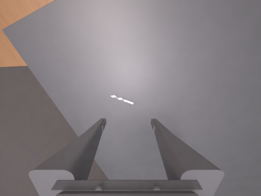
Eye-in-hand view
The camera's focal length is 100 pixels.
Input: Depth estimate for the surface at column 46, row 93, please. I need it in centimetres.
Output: About 61.8 cm.
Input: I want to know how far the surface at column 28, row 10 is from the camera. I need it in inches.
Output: About 29.8 in.
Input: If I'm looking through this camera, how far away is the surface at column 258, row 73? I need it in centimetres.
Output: About 26.8 cm.
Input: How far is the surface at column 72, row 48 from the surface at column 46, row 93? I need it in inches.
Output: About 21.3 in.
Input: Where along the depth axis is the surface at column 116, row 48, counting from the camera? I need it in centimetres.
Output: About 24.9 cm.
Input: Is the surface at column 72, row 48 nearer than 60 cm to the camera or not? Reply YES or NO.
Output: YES.
